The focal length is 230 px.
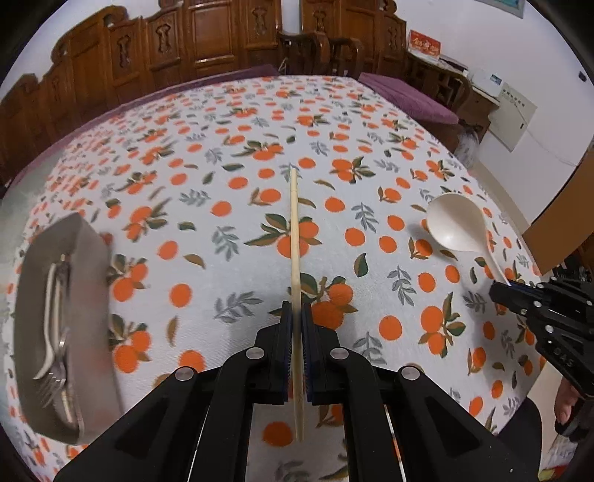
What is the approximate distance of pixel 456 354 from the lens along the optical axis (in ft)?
0.504

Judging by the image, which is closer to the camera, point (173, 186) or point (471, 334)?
point (471, 334)

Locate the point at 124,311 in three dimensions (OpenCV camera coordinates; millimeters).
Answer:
(-153, 53, 155)

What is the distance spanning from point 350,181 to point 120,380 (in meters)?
0.309

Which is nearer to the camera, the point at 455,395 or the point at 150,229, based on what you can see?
the point at 455,395

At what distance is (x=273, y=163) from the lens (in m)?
0.261

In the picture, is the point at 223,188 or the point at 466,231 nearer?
the point at 466,231

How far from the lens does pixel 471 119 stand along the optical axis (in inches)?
37.29

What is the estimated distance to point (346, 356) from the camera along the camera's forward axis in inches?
3.03

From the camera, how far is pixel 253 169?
0.829ft

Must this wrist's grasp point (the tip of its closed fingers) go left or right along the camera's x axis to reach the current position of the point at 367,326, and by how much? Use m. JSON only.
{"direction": "right", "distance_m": 0.056}

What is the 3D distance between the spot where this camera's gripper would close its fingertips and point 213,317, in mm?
73

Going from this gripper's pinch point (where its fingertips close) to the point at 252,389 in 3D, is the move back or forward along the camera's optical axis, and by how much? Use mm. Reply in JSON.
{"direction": "back", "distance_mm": 64}

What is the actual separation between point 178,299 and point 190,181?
14.4cm

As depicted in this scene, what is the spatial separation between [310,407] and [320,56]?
794mm

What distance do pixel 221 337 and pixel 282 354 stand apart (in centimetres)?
9.4

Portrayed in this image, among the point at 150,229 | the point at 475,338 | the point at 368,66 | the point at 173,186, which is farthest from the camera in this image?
the point at 368,66

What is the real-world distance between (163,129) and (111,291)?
30.2cm

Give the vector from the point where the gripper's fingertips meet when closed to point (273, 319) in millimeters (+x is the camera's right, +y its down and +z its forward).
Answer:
(-17, 16, 36)

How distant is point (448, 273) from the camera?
0.647 ft

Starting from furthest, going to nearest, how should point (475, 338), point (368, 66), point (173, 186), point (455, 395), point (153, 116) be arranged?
point (368, 66)
point (153, 116)
point (173, 186)
point (475, 338)
point (455, 395)

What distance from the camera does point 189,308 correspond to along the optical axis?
0.165m

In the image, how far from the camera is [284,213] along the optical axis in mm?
221

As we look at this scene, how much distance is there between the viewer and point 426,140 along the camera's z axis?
34.5 centimetres

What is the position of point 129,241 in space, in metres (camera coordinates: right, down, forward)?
(-0.174, -0.011, 0.192)

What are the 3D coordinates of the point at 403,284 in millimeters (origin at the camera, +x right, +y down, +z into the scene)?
(96, 29, 188)

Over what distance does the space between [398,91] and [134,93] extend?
1276 mm
